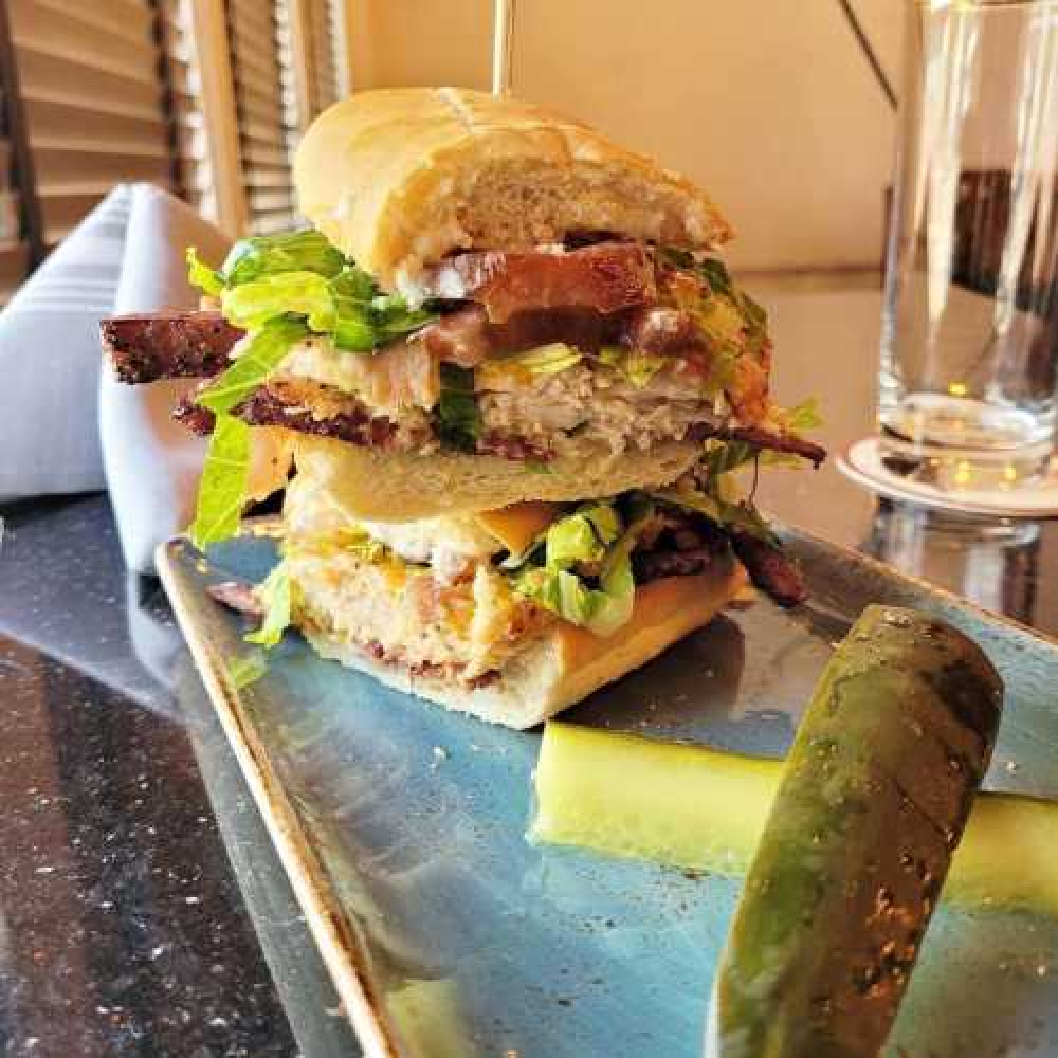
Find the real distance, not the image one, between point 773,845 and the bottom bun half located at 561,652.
That's roughly 4.7 in.

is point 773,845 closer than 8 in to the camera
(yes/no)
no

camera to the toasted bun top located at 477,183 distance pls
Approximately 16.9 in.

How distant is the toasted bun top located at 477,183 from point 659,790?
About 6.0 in, straight-line.

